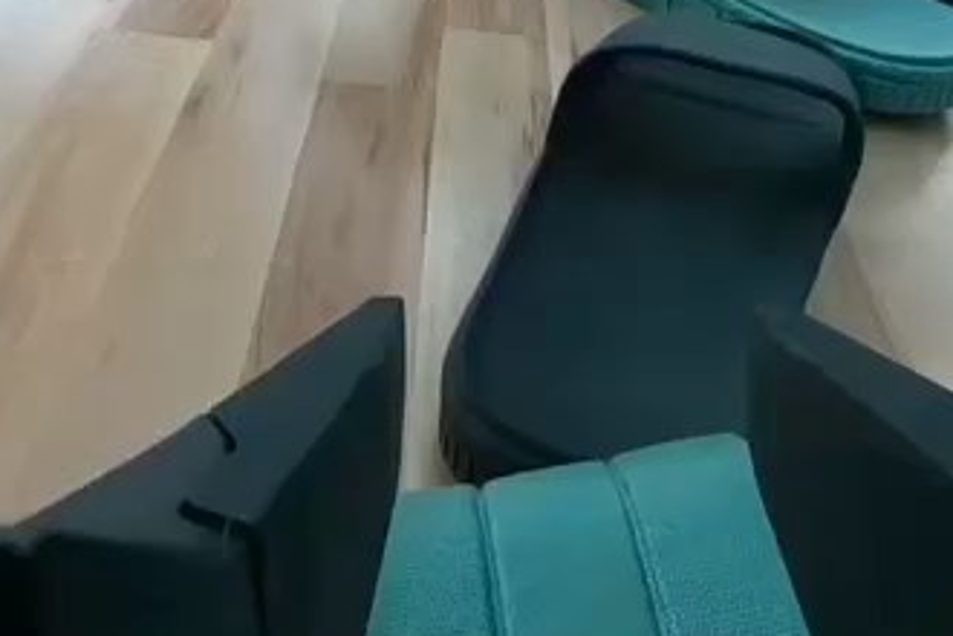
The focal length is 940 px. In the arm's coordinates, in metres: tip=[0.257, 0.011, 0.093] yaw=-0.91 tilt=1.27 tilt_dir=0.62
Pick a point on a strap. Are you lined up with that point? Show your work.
Strap: at (584, 568)
Where the gripper would land, going straight down: (524, 612)
Offset right in the picture ~ 0.010 m
Offset up in the picture ~ 0.008 m
Picture right, in the arm's axes = (cos(yaw), sin(yaw)) = (cos(-0.91), sin(-0.91)) = (0.614, -0.790)
Picture up, in the arm's axes = (-sin(yaw), cos(yaw)) = (0.790, 0.614)
Move = offset right * picture right + offset up * picture up = 0.010 * (0.614, -0.790) + 0.008 * (0.790, 0.614) = (0.012, -0.003) m
Goal = tip + move = (0.257, 0.011) + (0.012, -0.003) = (0.269, 0.008) m
Length of the move = sqrt(0.012**2 + (-0.003)**2) = 0.012 m
Lined up (within 0.02 m)? 0.012 < 0.02, so yes
